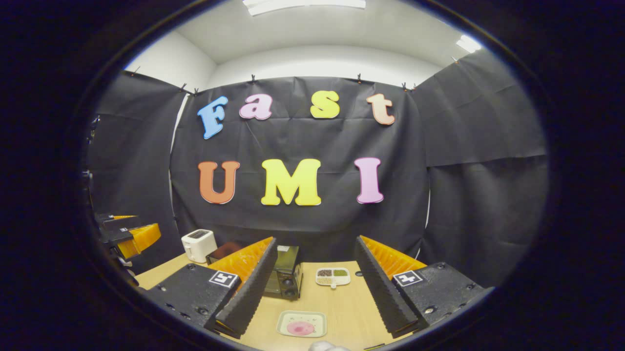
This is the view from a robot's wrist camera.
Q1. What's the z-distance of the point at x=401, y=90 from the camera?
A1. 100.3 cm

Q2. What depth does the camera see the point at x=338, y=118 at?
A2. 99.4 cm

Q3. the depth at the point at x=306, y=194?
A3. 90.9 cm

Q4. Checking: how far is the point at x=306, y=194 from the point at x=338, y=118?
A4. 61.4 cm

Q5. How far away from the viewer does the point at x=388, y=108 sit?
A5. 100.3 cm

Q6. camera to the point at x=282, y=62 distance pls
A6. 106.5 cm

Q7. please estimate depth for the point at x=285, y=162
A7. 93.7 cm

